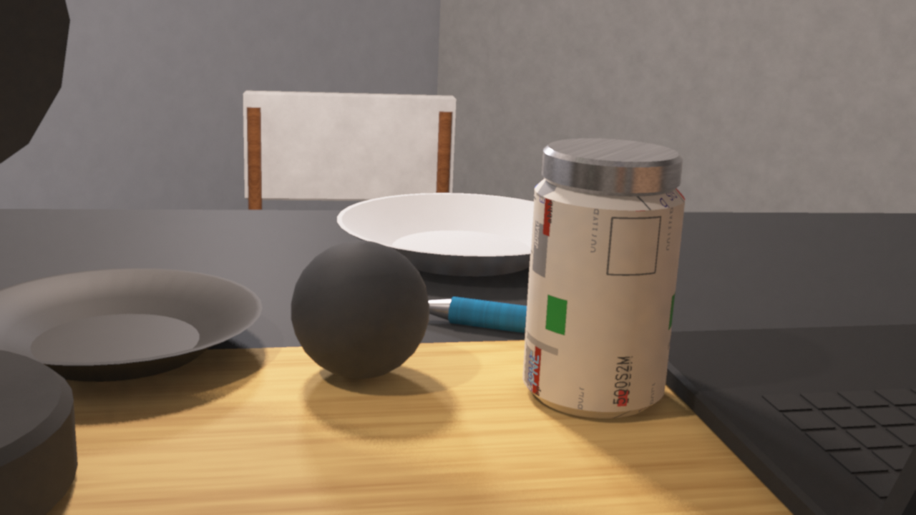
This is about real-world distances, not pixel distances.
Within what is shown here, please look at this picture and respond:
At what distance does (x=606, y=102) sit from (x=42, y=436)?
364.2 centimetres

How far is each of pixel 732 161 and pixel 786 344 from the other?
10.517 ft

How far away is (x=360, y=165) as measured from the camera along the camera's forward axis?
6.721ft

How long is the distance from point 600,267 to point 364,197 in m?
1.657

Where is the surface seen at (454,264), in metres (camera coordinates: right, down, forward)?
(-0.002, 0.004, 0.643)

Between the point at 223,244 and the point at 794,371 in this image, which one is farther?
the point at 223,244

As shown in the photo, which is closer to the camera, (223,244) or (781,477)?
(781,477)

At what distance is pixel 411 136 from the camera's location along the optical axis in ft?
6.714

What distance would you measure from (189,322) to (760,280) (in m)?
0.376

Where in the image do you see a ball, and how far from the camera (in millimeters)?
(360, 309), 457 millimeters

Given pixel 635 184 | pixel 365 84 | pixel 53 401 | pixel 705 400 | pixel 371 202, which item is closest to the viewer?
pixel 53 401

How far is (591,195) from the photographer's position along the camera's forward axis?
1.421 feet

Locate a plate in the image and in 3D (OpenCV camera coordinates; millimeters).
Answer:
(448, 231), at (-7, -20, 757)

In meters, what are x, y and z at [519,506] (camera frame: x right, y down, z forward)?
(0.023, 0.094, 0.383)

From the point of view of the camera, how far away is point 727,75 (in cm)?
355.7

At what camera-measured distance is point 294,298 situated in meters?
0.477

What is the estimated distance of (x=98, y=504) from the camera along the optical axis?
371mm

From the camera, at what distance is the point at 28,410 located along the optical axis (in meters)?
0.365

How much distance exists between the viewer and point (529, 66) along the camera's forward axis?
4.040 metres
